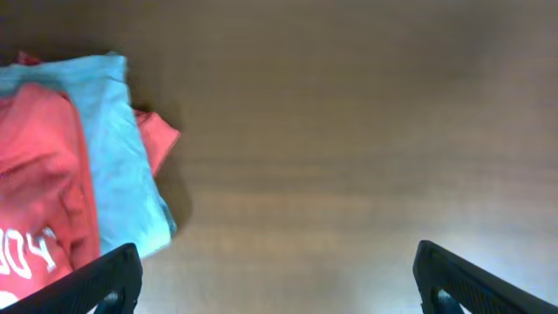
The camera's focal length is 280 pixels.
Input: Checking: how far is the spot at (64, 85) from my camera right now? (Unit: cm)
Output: 30.6 cm
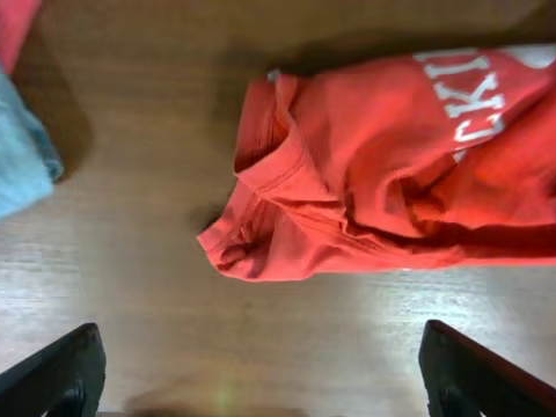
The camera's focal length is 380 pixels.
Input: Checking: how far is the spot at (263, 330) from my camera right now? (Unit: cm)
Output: 33.6 cm
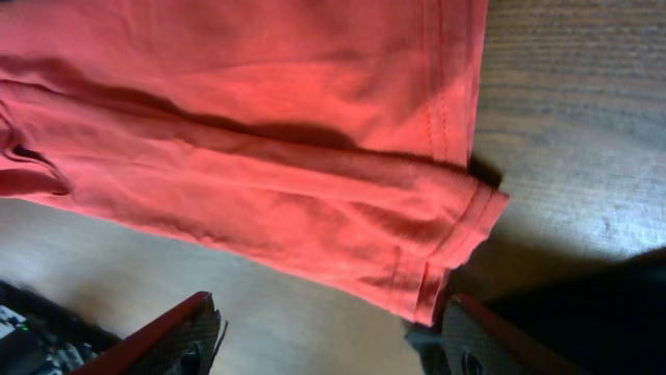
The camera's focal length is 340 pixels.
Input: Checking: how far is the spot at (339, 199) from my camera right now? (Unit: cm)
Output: 16.7 cm
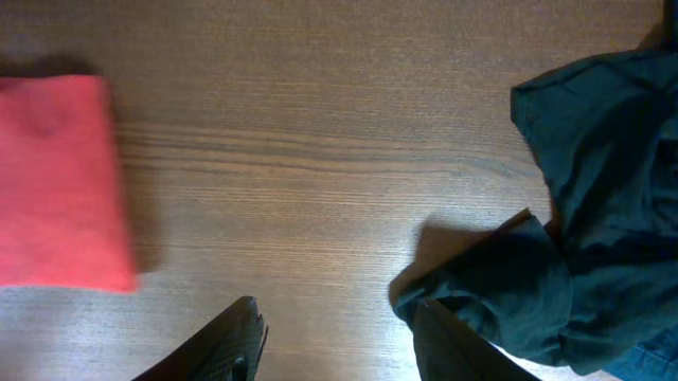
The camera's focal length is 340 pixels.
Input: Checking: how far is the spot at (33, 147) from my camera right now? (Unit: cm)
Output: 26.0 cm
